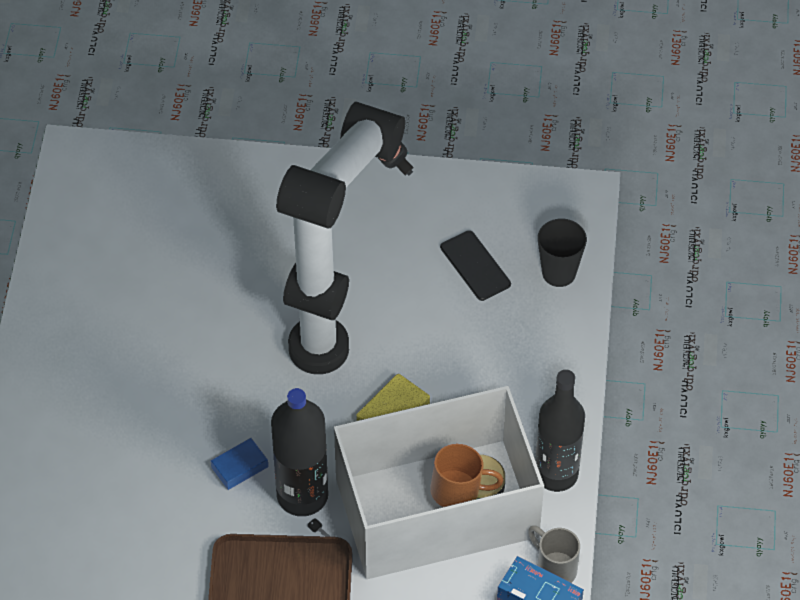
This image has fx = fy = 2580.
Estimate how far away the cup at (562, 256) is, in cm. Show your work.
Actual size ~ 12.0 cm
Edges: (562, 219), (562, 286)
Size in pixels = 286 - 219 = 67 px
Depth = focal length * actual size / size in pixels = 2580 * 12.0 / 67 = 462.1 cm
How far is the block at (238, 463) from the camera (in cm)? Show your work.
Actual size ~ 8.4 cm
Edges: (218, 475), (261, 451)
Size in pixels = sqrt((261 - 218)**2 + (475 - 451)**2) = 49 px
Depth = focal length * actual size / size in pixels = 2580 * 8.4 / 49 = 442.3 cm
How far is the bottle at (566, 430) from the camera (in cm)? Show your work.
Actual size ~ 7.4 cm
Edges: (538, 428), (583, 432)
Size in pixels = sqrt((583 - 538)**2 + (432 - 428)**2) = 45 px
Depth = focal length * actual size / size in pixels = 2580 * 7.4 / 45 = 424.3 cm
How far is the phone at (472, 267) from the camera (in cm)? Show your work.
Actual size ~ 6.8 cm
Edges: (461, 276), (490, 254)
Size in pixels = sqrt((490 - 461)**2 + (276 - 254)**2) = 36 px
Depth = focal length * actual size / size in pixels = 2580 * 6.8 / 36 = 487.3 cm
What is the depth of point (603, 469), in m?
5.25
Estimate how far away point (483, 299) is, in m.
4.58
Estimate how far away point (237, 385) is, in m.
4.49
